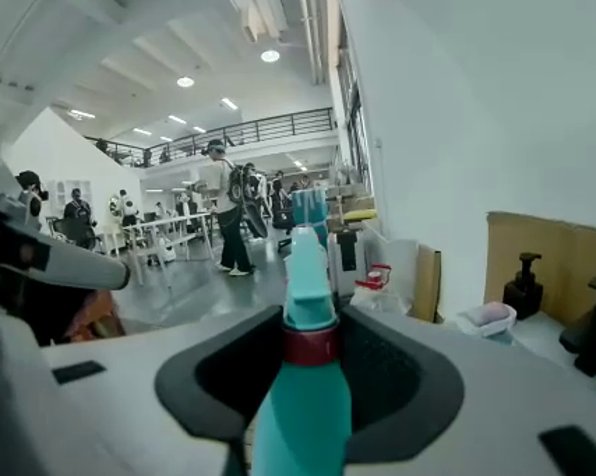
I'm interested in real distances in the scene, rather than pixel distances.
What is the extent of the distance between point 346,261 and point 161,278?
2767 mm

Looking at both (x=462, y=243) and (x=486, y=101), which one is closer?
(x=486, y=101)

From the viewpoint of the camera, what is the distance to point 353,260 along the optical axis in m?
1.342

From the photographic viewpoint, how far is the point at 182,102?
5562 mm

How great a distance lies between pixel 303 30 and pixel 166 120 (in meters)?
5.185

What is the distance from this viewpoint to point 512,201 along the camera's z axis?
1.322 ft

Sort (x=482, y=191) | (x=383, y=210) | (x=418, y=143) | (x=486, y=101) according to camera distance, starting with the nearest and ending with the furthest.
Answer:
(x=486, y=101) < (x=482, y=191) < (x=418, y=143) < (x=383, y=210)

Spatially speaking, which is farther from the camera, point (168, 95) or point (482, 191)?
point (168, 95)

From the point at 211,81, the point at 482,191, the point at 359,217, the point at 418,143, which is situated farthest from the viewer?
the point at 211,81

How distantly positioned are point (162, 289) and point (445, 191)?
9.751 ft

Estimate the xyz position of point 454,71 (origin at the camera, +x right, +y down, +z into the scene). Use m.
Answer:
(0.555, -0.581, 0.487)

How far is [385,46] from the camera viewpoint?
98.4cm

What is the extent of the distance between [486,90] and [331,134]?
5.939 metres

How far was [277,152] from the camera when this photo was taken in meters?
6.132

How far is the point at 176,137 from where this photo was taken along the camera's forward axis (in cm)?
615.7

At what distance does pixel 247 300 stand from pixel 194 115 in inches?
259.15

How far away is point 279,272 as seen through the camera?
8.183 ft

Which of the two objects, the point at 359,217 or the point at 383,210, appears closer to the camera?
the point at 383,210

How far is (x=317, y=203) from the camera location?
2.541m

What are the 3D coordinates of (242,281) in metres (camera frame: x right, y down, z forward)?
(-0.634, 0.496, 2.386)

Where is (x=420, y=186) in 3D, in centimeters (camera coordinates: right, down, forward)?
(68.2, -27.5, 102.6)

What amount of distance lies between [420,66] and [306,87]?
5925 millimetres

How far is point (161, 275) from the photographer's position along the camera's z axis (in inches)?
116.20
